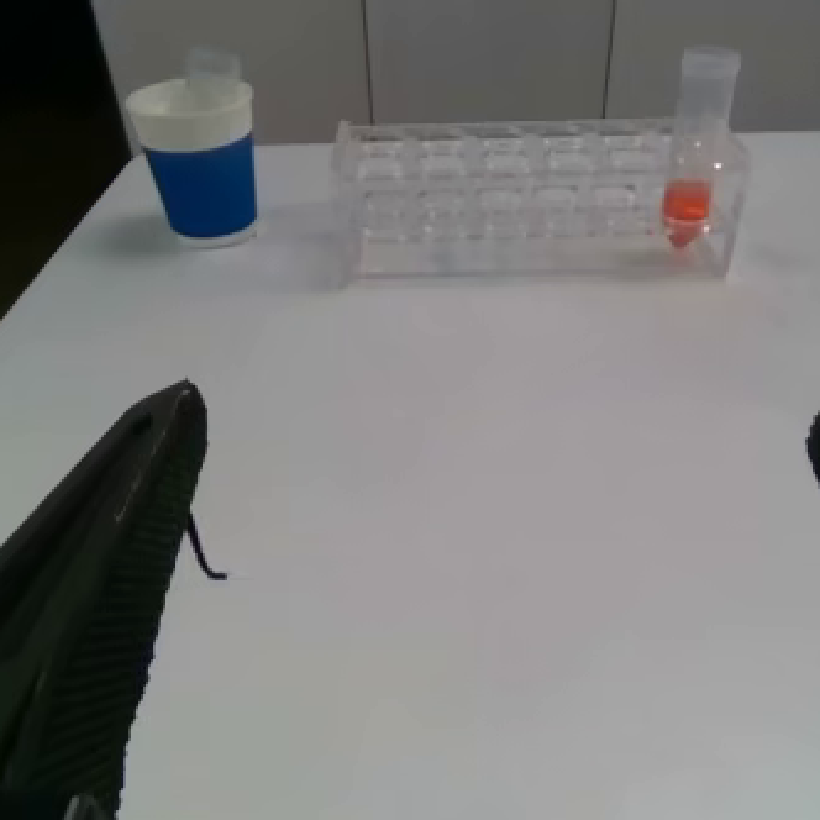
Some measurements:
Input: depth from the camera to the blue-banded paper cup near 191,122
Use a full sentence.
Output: The blue-banded paper cup near 191,122 appears at a camera distance of 18.8 inches.
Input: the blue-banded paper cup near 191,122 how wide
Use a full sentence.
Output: For the blue-banded paper cup near 191,122, the width is 2.5 inches.
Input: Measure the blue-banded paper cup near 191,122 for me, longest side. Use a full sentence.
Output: In real life, the blue-banded paper cup near 191,122 is about 4.1 inches long.
